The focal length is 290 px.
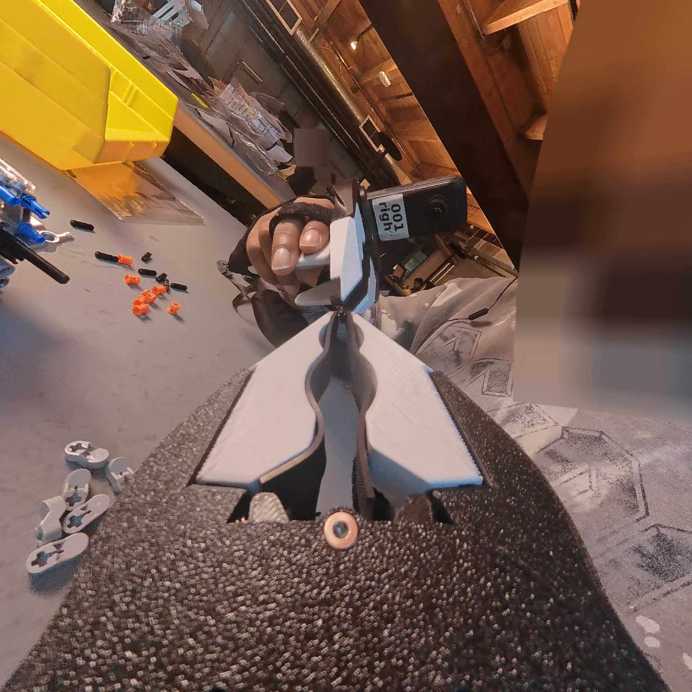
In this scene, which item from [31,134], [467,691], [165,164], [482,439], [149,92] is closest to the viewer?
[467,691]

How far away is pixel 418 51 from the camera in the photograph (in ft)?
10.15

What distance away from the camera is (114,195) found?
1.009 ft

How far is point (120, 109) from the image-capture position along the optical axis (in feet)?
1.24

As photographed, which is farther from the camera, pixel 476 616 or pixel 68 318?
pixel 68 318

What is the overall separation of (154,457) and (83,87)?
325mm

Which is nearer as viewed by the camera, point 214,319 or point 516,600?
point 516,600

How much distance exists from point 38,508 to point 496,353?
34.3cm

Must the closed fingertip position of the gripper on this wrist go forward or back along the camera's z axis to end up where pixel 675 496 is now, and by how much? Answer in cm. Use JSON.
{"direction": "forward", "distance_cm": 2.2}

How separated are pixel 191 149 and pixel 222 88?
5.88 inches

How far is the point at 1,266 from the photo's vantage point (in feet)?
0.44

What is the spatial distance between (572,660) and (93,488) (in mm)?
165

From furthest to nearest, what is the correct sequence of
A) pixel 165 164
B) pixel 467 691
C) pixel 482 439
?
pixel 165 164 > pixel 482 439 > pixel 467 691

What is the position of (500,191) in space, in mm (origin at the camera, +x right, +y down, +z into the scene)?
(2193, -2193, 4122)

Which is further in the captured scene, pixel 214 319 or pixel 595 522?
pixel 214 319

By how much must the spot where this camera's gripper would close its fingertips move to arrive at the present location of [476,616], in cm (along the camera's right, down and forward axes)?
(1.9, 5.4, -11.0)

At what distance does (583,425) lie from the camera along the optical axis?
0.725 ft

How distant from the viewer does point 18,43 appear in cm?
21.2

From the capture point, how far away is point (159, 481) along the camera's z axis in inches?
2.50

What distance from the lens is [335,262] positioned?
0.16m

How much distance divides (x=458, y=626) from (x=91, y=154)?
1.267ft

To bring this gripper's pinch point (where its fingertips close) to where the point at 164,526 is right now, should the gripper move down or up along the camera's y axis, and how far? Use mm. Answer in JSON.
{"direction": "down", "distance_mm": 49}

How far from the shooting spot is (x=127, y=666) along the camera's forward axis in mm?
38

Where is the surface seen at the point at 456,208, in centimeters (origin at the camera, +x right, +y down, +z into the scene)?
(9.2, -11.5, 24.4)

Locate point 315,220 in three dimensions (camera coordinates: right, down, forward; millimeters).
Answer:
(-21, -88, 203)

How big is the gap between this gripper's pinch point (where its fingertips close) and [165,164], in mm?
573

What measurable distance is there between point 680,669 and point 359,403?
0.956 ft
